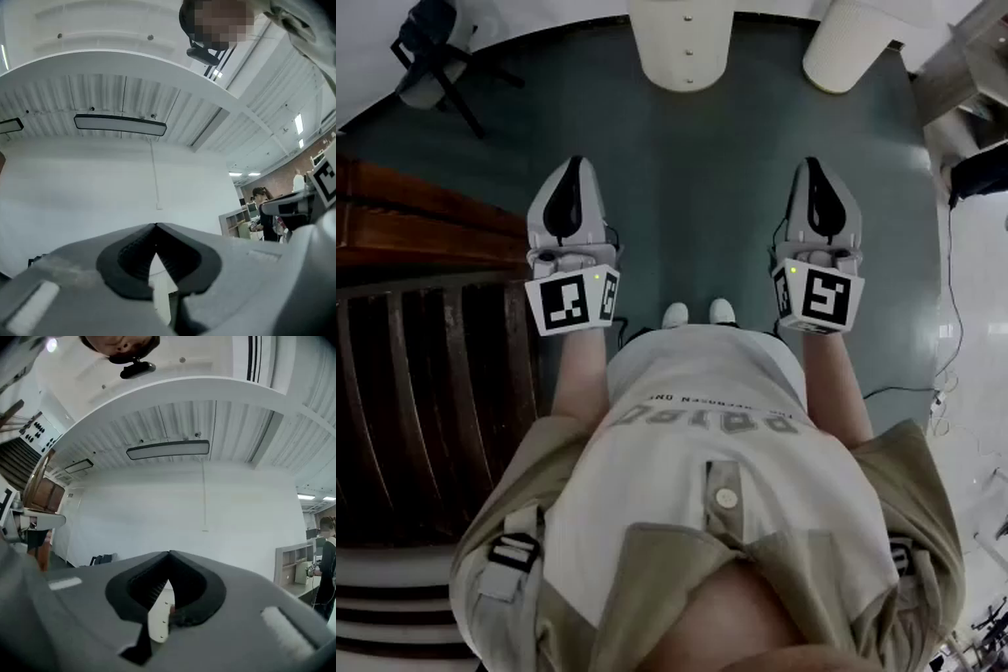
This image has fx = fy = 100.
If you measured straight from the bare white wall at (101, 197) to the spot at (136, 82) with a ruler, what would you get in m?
They're about 1.54 m apart.
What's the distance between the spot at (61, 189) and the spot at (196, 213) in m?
The distance is about 2.05 m.
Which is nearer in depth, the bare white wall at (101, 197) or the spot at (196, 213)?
The bare white wall at (101, 197) is closer.
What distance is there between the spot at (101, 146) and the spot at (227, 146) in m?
Estimated: 2.97 m.
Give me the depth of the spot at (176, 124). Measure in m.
1.75 m, roughly.
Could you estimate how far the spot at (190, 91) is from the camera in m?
1.08 m, roughly.
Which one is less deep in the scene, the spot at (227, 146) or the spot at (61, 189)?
The spot at (61, 189).
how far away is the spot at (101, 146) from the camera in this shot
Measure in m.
About 1.50 m from the camera.
